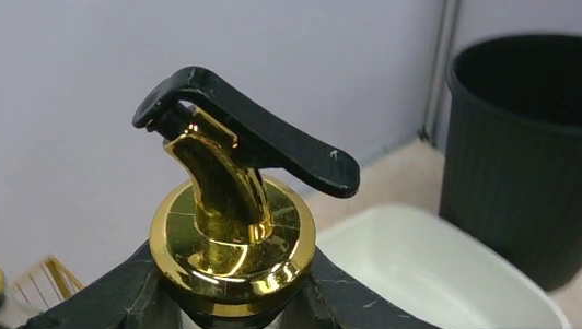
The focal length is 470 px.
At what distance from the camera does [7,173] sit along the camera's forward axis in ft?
1.699

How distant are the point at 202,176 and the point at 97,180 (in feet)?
1.856

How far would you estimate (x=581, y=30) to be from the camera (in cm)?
70.9

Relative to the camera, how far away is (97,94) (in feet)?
1.794

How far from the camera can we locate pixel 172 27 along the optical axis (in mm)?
570

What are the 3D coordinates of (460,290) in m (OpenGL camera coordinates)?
(0.219, -0.166, -0.648)

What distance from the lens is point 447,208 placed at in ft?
2.197

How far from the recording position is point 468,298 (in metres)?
0.640

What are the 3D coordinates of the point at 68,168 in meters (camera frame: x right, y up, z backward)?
(-0.281, -0.005, -0.565)

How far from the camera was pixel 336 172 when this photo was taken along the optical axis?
0.083 meters

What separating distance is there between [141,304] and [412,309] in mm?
610

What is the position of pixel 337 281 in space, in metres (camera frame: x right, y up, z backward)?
(0.009, -0.024, -0.097)

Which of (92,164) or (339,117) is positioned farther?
(339,117)

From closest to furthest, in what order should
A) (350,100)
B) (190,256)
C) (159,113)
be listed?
(159,113), (190,256), (350,100)

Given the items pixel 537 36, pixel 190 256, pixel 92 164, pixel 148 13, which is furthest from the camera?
pixel 537 36

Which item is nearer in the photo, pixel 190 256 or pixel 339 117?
pixel 190 256

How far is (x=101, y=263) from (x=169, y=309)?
2.039 ft

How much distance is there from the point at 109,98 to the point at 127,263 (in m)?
0.504

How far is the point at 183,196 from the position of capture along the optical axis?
108 millimetres

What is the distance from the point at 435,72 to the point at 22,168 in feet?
2.369

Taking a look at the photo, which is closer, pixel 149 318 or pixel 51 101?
pixel 149 318

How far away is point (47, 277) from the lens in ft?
2.005

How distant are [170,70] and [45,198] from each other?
0.746 feet
